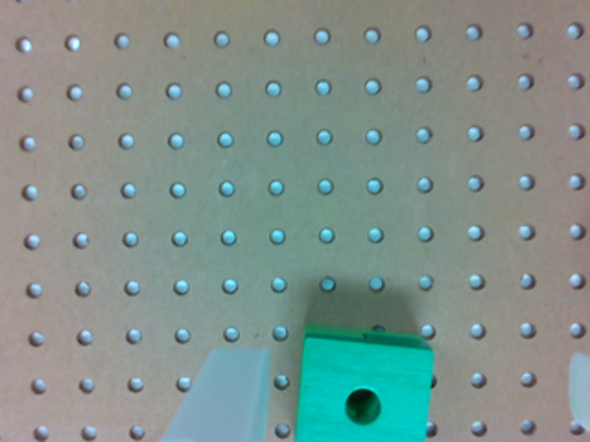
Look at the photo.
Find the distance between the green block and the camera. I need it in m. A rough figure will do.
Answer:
0.26 m
